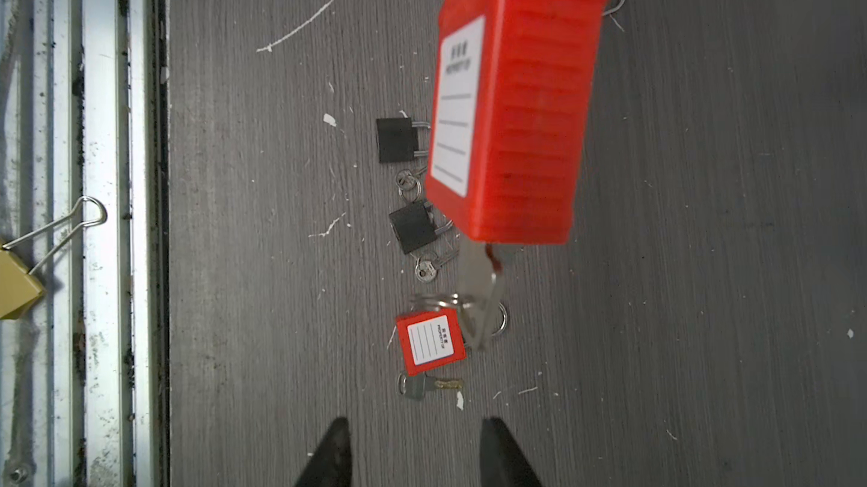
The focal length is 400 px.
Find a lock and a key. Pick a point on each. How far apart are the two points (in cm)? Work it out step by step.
Lock: pixel (520, 21), depth ≈ 6.5 cm
Key: pixel (412, 384), depth ≈ 31.3 cm
Difference in the image plane ≈ 15.9 cm
Depth difference = 31.3 − 6.5 = 24.8 cm
Distance = √(difference in the image plane² + depth difference²) = √(15.9² + 24.8²) = 29.5 cm
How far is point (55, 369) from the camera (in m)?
0.27
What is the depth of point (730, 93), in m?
0.39
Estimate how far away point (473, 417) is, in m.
0.32
